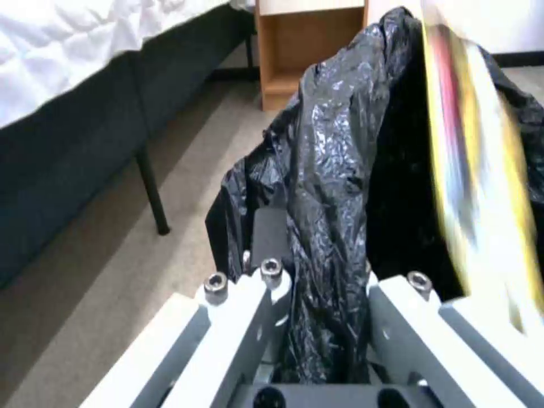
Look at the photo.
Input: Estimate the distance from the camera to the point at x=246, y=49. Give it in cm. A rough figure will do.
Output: approx. 142 cm
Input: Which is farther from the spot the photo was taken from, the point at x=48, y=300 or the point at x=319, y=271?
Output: the point at x=48, y=300
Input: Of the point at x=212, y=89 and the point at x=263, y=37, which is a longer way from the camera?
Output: the point at x=212, y=89
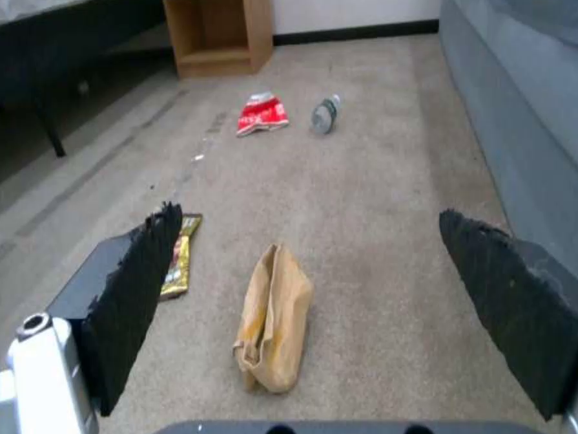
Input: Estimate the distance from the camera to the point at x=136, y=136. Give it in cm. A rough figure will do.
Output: approx. 110 cm
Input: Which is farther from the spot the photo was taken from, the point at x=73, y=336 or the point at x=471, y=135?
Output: the point at x=471, y=135
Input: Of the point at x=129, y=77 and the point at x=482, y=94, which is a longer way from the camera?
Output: the point at x=129, y=77
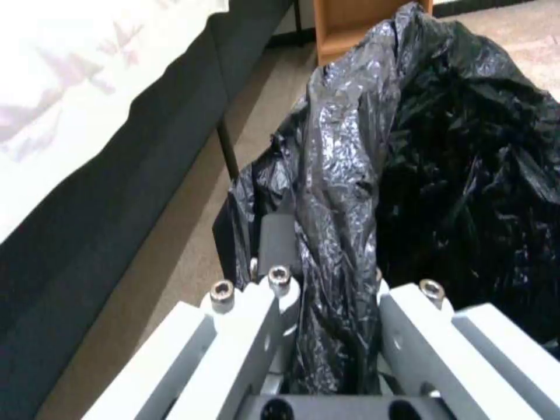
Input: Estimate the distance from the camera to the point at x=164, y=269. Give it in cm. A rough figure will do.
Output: approx. 61 cm
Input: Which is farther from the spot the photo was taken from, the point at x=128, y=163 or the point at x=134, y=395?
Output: the point at x=128, y=163
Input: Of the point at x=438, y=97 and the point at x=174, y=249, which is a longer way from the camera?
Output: the point at x=174, y=249
